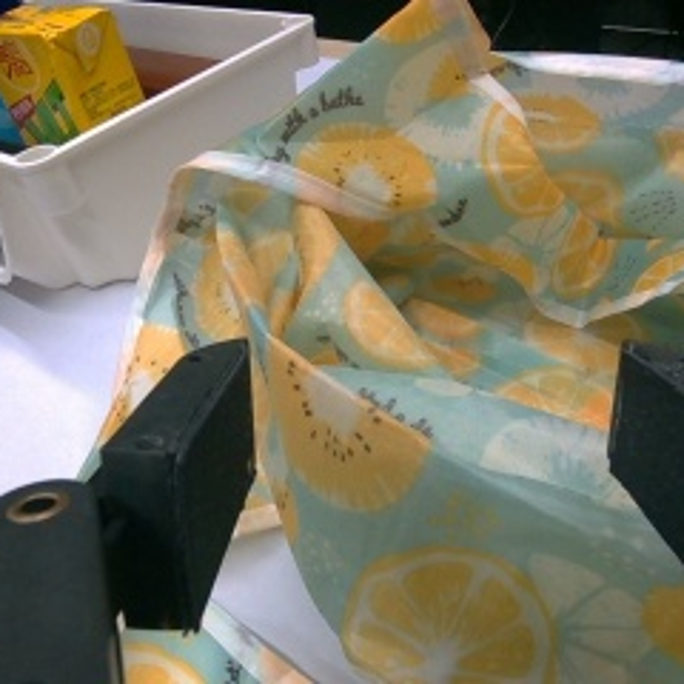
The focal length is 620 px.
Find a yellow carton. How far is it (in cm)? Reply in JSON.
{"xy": [49, 49], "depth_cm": 28.2}
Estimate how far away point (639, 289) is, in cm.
22.4
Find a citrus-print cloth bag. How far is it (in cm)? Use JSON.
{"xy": [491, 212], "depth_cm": 20.1}
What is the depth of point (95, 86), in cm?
30.7
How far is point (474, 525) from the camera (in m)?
0.118
